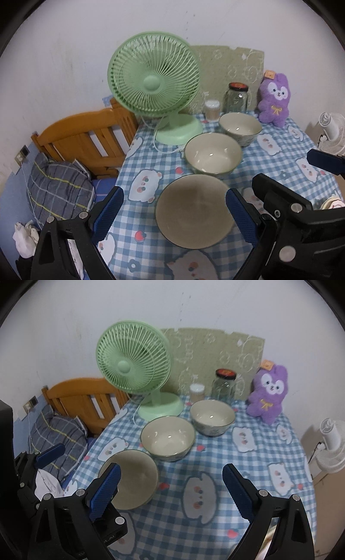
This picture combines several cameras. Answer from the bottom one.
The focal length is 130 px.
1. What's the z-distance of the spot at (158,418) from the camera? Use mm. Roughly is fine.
I'd say 343 millimetres.
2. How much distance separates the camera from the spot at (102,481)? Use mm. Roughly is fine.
Maybe 85 millimetres.
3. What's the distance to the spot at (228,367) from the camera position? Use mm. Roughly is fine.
Around 423 millimetres.
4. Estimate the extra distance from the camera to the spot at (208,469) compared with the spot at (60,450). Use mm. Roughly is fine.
Roughly 160 millimetres farther from the camera.
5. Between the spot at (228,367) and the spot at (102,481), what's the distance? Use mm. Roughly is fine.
It comes to 504 millimetres.
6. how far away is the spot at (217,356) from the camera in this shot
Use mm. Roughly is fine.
Its depth is about 407 millimetres.
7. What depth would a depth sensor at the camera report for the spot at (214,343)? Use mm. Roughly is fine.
Roughly 376 millimetres from the viewpoint.
